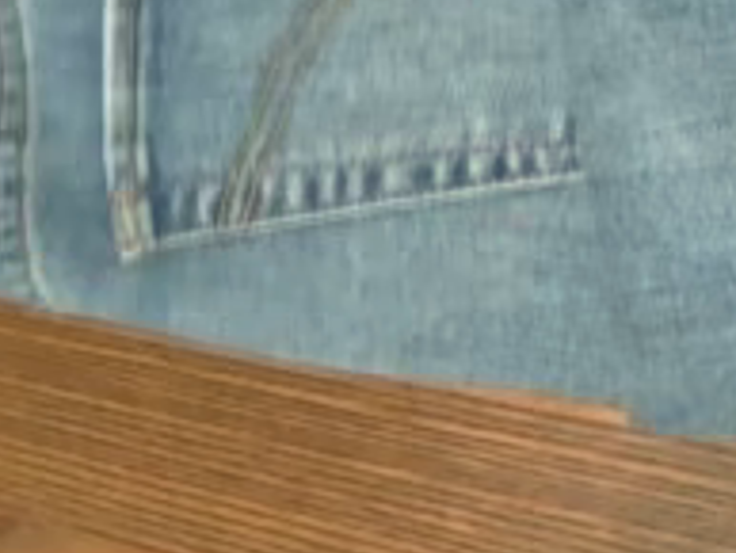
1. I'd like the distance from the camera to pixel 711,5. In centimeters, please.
23.1 centimeters.
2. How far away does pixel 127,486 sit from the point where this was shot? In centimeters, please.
32.9 centimeters.
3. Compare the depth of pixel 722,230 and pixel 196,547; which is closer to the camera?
Pixel 722,230.
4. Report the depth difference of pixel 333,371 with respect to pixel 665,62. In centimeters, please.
5.6 centimeters.
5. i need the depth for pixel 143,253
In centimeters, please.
31.5 centimeters.
